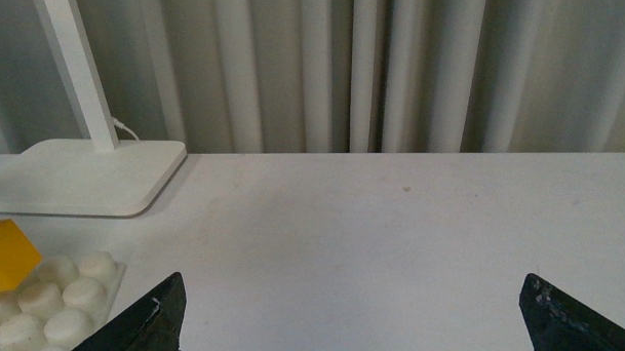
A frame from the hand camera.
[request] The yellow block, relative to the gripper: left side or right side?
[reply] Relative to the gripper, the yellow block is on the left.
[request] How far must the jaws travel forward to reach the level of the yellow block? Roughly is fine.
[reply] The remaining forward travel before the fingers are even with the yellow block is 124 mm.
